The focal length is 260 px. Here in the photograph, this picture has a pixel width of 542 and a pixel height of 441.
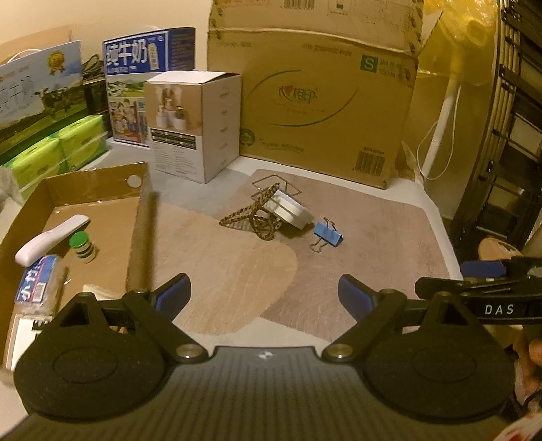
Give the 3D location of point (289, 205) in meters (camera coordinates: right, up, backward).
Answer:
(0.024, 0.019, -0.325)

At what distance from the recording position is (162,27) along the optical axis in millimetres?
893

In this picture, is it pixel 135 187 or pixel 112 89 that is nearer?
pixel 135 187

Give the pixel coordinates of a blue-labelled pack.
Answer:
(34, 286)

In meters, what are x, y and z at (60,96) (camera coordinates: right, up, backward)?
(-0.458, 0.266, -0.364)

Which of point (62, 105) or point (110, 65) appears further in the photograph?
point (110, 65)

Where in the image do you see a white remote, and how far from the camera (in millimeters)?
(48, 237), 244 millimeters

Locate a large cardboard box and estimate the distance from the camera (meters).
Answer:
[313,89], 0.402 meters

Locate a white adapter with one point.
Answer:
(289, 210)

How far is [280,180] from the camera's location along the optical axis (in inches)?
18.25

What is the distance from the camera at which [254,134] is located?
0.493 meters

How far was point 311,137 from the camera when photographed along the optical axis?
0.460 m

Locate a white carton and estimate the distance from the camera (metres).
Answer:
(196,124), 0.367 metres

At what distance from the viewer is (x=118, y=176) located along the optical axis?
35.5 cm

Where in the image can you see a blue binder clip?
[327, 234]

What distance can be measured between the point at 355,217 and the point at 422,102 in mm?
680

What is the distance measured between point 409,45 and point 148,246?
0.504 metres

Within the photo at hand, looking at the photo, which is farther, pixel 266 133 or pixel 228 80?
pixel 266 133

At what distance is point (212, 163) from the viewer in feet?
1.428

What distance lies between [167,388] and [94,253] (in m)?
0.316

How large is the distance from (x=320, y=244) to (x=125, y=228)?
28.1 cm

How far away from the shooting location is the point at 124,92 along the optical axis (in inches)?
18.12

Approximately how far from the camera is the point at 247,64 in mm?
406
